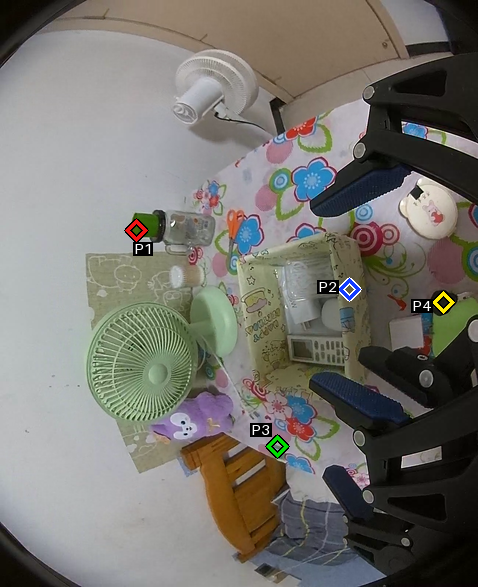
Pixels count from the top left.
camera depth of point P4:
203 mm
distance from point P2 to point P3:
424 mm
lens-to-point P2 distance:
229 mm
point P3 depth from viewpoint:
444 mm
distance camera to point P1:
398 mm
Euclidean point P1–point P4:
521 mm
